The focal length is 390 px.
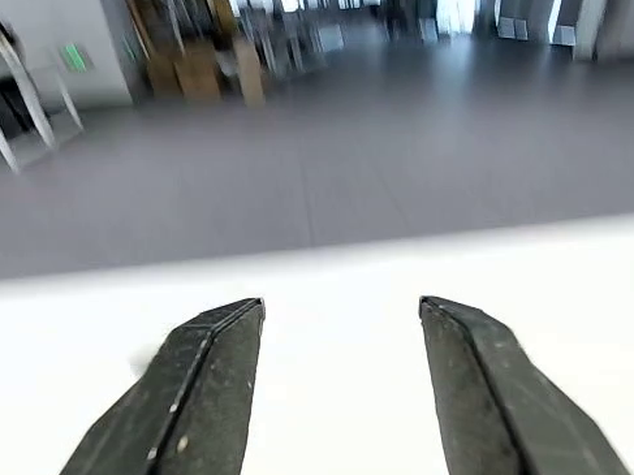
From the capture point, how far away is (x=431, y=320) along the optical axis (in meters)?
0.085

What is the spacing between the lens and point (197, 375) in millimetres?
62

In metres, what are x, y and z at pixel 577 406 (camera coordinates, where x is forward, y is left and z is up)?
(0.054, -0.039, -0.025)

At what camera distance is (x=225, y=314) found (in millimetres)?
82

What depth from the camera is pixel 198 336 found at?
0.071 m

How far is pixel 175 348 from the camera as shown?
0.069 metres

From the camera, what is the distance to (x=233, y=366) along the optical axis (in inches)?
3.02

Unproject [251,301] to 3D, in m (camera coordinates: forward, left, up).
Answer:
(0.094, 0.015, -0.015)

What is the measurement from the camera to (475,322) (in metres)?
0.069

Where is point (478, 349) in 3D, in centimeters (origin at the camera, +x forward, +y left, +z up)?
(6.3, -2.7, -1.9)

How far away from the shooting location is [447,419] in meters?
0.074

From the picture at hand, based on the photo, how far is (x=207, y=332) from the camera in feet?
0.236
